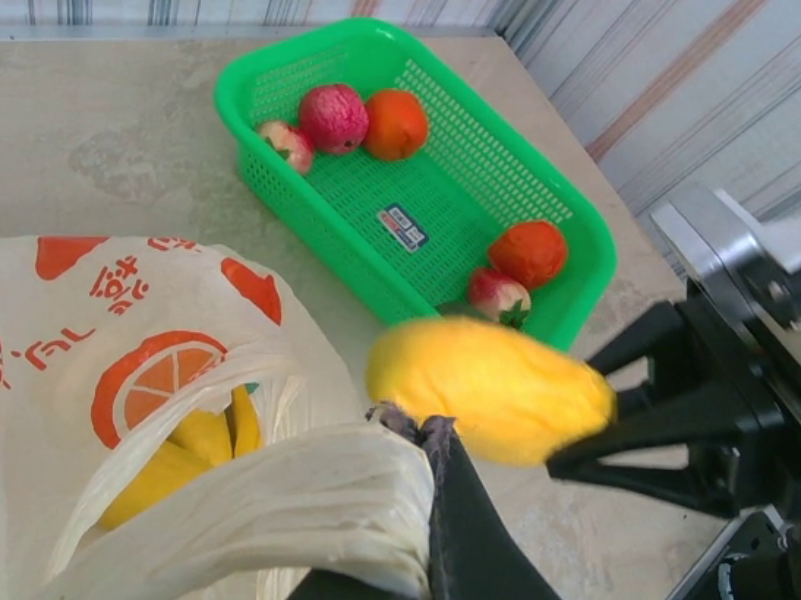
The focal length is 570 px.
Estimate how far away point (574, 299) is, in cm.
53.5
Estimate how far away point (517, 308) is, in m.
0.535
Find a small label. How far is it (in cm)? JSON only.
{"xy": [399, 223], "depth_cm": 59.5}
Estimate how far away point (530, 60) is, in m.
0.947
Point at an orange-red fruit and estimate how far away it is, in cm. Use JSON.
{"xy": [529, 252], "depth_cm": 57.0}
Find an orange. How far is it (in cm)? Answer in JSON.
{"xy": [396, 135], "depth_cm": 59.0}
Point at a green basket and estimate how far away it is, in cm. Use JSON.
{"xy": [478, 179], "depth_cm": 64.2}
